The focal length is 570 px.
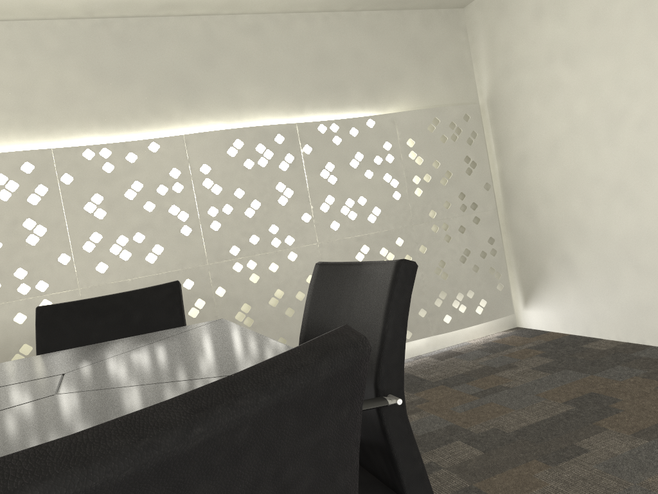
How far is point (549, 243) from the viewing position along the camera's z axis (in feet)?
10.6

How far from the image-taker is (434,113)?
3330 mm

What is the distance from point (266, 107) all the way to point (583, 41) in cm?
161

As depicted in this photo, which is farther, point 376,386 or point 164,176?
point 164,176

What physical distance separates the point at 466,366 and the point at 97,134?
216 cm

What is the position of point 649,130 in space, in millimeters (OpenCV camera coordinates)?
(1427, -517, 2538)

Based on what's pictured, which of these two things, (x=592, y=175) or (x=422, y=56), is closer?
(x=592, y=175)

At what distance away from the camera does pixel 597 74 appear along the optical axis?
2734mm

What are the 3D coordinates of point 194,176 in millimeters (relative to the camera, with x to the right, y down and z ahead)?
(-667, -349, 2825)

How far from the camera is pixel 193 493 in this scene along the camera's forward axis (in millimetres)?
316

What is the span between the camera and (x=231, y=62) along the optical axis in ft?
9.80

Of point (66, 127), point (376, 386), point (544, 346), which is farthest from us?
point (544, 346)

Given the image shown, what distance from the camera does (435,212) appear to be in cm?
341

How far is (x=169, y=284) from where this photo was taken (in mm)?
1683

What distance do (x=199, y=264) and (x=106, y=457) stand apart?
260 centimetres

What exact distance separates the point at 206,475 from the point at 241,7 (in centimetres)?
296

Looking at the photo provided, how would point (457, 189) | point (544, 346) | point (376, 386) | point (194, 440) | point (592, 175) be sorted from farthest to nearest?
point (457, 189) > point (544, 346) > point (592, 175) > point (376, 386) > point (194, 440)

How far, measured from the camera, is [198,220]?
9.27 ft

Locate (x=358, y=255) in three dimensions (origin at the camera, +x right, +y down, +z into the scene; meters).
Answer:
(0.17, 0.05, 3.22)

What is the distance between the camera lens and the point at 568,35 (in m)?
2.85

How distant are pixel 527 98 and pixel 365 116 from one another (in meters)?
0.91

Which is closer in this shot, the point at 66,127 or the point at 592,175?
the point at 66,127

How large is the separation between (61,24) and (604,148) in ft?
8.75
